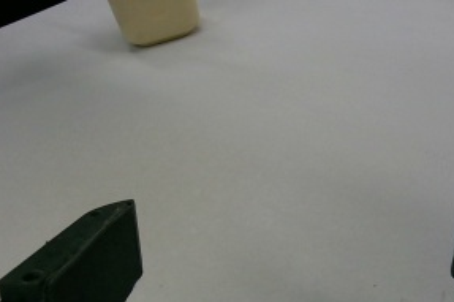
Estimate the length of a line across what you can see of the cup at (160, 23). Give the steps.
Physical span ≈ 7.9 cm
Edges: (117, 23), (198, 23)
Span in the image = 198 − 117 = 81 px
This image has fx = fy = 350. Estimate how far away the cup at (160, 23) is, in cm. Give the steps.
Depth = focal length × physical span ÷ span in the image = 350 × 7.9 ÷ 81 = 34.1 cm
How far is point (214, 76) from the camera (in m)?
0.294
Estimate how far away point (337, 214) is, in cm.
17.6
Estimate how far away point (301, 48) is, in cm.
30.8
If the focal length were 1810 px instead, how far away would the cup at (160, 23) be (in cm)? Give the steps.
Depth = focal length × physical span ÷ span in the image = 1810 × 7.9 ÷ 81 = 176.5 cm
